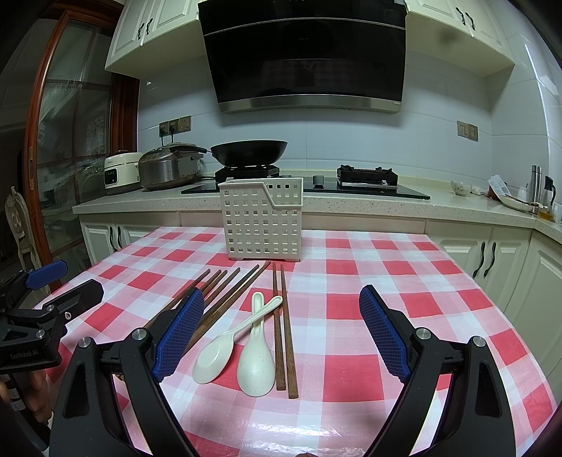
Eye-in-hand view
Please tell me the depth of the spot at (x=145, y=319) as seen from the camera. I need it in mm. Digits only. 236
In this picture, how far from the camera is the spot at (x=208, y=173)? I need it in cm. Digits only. 118.6
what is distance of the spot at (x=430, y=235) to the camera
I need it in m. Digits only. 0.520
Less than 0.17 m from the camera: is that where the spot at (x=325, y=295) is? No
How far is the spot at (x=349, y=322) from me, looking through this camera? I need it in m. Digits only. 0.241
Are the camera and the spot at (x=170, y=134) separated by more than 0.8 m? Yes
